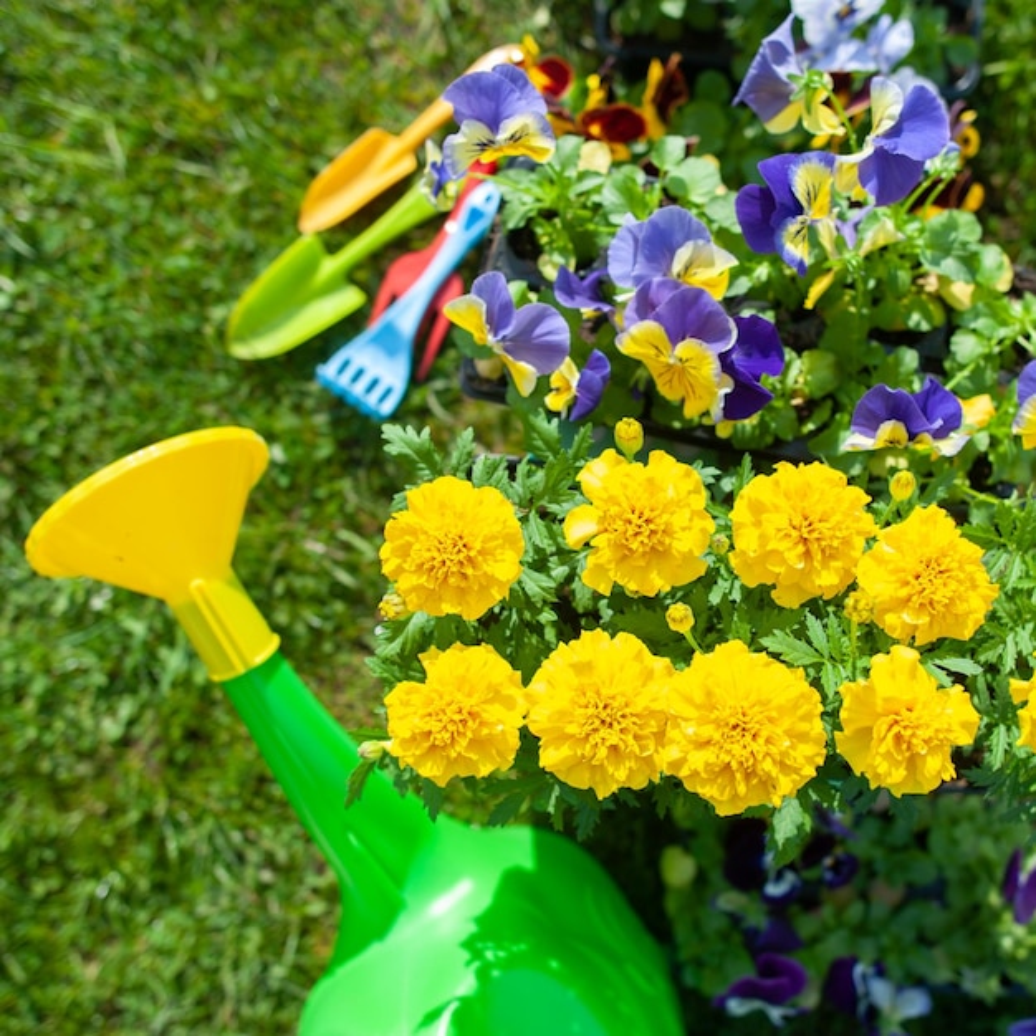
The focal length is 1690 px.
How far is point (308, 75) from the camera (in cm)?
98.4
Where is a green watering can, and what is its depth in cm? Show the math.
Location: (384, 844)
Opposite edges: (96, 477), (568, 1033)
Size in the image = sqrt((568 - 96)^2 + (1033 - 477)^2) = 729 px
True size ≈ 31.9 cm
Distance = focal length * true size / size in the image = 1690 * 31.9 / 729 = 74.0 cm
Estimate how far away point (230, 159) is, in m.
0.980
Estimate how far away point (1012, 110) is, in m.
0.941
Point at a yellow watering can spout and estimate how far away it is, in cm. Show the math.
Location: (171, 537)
Opposite edges: (101, 470), (277, 642)
Size in the image = sqrt((277 - 101)^2 + (642 - 470)^2) = 246 px
True size ≈ 10.5 cm
Distance = focal length * true size / size in the image = 1690 * 10.5 / 246 = 72.1 cm
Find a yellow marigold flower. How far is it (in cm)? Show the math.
Location: (743, 729)
Opposite edges: (699, 654), (785, 796)
Size in the image = sqrt((785 - 699)^2 + (796 - 654)^2) = 166 px
True size ≈ 5.6 cm
Distance = focal length * true size / size in the image = 1690 * 5.6 / 166 = 57.0 cm
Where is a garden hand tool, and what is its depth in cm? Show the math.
Location: (402, 320)
Opposite edges: (348, 402), (495, 186)
Size in the image = sqrt((495 - 348)^2 + (402 - 186)^2) = 261 px
True size ≈ 14.2 cm
Distance = focal length * true size / size in the image = 1690 * 14.2 / 261 = 91.9 cm
